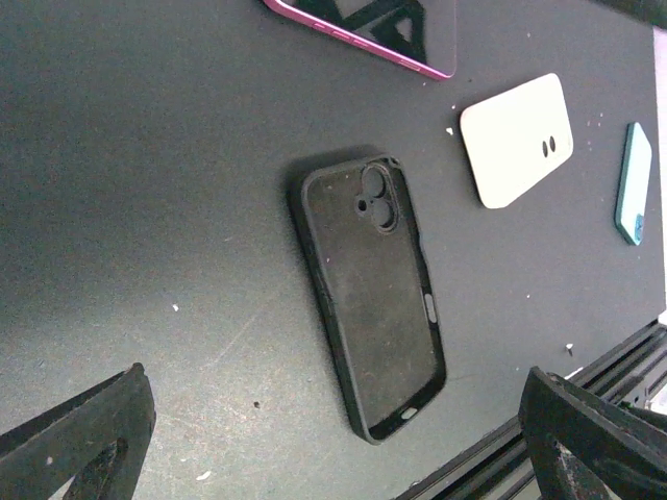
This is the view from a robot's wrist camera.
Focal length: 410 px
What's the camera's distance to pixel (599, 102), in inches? 17.4 in
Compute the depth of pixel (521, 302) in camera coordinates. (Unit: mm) 334 mm
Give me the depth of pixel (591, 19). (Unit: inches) 17.0 in
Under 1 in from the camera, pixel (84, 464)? no
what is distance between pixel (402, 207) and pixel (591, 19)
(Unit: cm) 37.4 cm
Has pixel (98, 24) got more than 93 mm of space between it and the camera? yes
